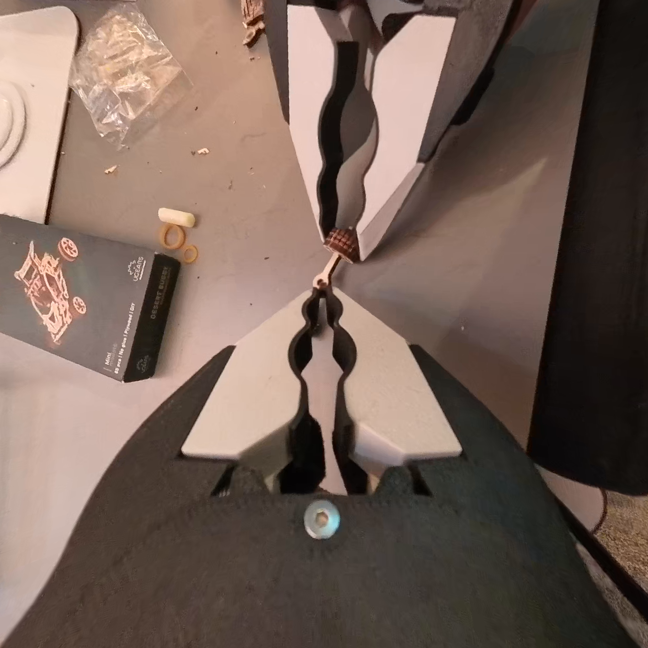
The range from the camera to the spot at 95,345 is 8.0 inches.
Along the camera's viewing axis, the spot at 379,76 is 4.1 inches out.
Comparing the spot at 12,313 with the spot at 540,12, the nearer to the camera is the spot at 540,12.
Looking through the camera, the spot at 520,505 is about 2.2 inches away.
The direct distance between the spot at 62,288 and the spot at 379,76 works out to 9.8 inches.
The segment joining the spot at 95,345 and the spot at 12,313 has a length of 3.5 inches.
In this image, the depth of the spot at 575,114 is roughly 6.0 inches.
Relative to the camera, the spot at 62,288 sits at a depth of 8.3 inches.
